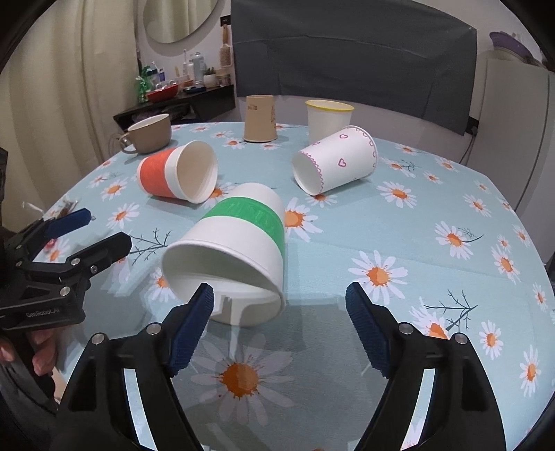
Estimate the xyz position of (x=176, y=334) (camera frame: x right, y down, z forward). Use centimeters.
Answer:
(-3.8, 3.9, 6.7)

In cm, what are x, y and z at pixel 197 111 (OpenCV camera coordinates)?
(-33.0, -50.0, 74.6)

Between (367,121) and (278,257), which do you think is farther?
(367,121)

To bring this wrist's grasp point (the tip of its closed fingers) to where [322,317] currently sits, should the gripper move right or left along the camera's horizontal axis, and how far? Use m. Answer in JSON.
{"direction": "right", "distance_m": 0.031}

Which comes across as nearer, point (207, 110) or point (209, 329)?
point (209, 329)

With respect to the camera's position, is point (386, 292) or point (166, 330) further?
point (386, 292)

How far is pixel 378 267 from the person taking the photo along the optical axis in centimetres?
17.0

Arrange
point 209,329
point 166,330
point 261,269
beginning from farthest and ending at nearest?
1. point 209,329
2. point 261,269
3. point 166,330

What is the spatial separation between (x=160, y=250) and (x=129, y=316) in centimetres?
7.4

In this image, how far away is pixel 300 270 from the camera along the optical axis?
0.171m

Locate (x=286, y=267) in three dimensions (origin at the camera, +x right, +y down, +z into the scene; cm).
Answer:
(0.8, 3.0, 17.4)

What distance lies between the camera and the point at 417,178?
0.292m

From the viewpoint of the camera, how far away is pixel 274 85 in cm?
84.7

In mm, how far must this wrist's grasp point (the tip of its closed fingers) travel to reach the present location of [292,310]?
28

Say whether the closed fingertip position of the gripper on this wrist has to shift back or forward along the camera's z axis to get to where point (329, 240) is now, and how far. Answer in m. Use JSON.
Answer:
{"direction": "forward", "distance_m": 0.065}

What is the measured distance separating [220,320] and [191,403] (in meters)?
0.065

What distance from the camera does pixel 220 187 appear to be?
0.864ft

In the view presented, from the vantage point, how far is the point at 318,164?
209 mm

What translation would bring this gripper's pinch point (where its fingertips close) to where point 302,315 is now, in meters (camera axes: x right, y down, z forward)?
(0.017, 0.023, 0.013)

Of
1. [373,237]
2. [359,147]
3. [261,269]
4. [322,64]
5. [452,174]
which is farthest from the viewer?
[322,64]

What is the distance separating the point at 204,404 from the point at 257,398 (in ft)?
0.112

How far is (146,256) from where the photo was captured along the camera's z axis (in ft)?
0.593

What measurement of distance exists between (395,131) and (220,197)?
3.038ft

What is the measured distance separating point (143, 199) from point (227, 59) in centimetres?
97.2

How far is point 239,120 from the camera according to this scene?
1030 mm

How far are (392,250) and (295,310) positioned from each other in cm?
11.2

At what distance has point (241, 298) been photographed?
13.2cm
